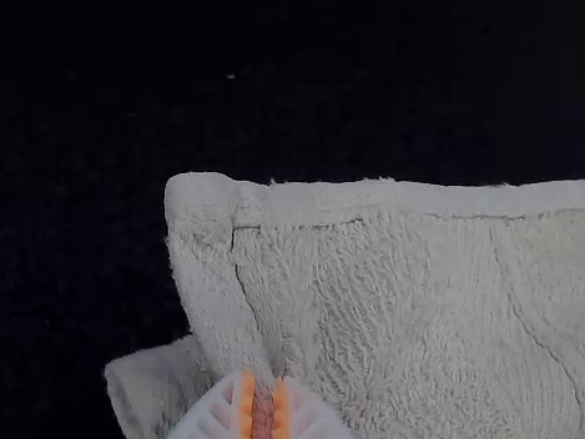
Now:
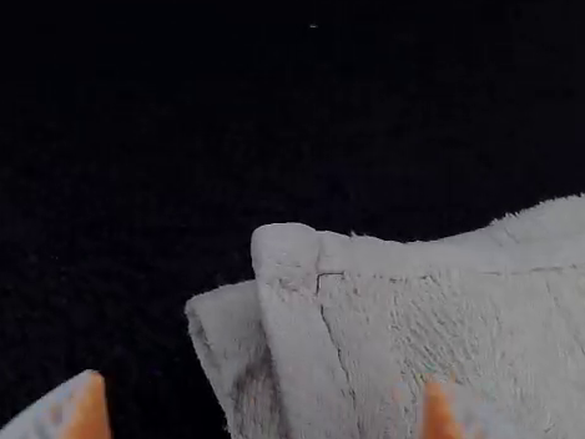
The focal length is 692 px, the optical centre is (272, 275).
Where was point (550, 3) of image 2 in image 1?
[472, 42]
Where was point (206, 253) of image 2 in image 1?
[121, 318]
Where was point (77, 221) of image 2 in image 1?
[1, 283]
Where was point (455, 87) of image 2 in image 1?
[366, 141]
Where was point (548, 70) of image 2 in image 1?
[462, 118]
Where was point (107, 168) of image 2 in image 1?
[28, 229]
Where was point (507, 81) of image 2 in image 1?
[419, 132]
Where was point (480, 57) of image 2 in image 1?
[394, 107]
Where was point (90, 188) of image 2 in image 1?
[12, 250]
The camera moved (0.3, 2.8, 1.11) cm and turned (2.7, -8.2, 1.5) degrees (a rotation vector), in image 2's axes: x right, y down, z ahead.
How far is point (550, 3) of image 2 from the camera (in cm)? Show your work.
Same point in image 1: (472, 42)
Lens distortion: too large to triangulate
Depth ~ 27.1 cm
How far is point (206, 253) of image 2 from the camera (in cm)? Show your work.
Same point in image 1: (121, 318)
Lens distortion: small
Corrected for the turn = (121, 318) rotated by (-2.7, 8.2, -1.5) degrees = (223, 352)
Shift in y = 352 - 253 = 99 px
Pixels from centre = 352 - 275 = 77 px
Depth = (focal length * move down - pixels from centre * move ahead) / shift = (692 * 2.8 - 77 * 1.11) / 99 = (1937.6 - 85.47) / 99 = 1852.13 / 99 = 18.7 cm
